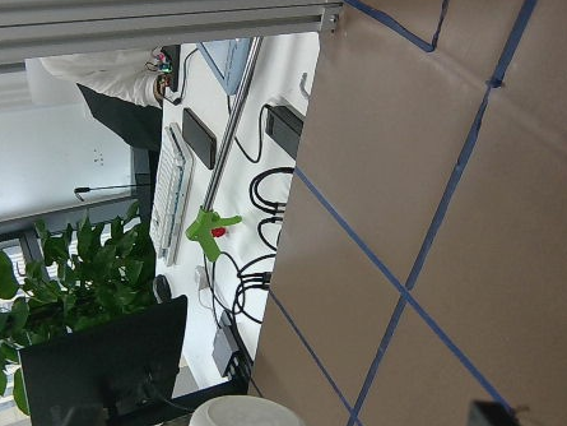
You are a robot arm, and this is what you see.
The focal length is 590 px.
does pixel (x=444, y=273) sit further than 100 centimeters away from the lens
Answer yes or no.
no
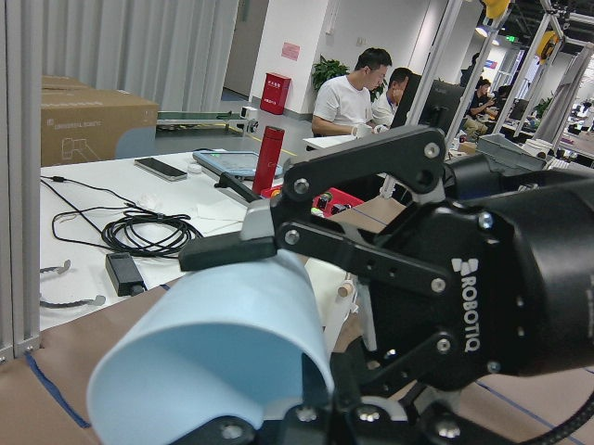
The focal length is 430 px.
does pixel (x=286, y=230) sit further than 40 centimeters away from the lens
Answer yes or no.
no
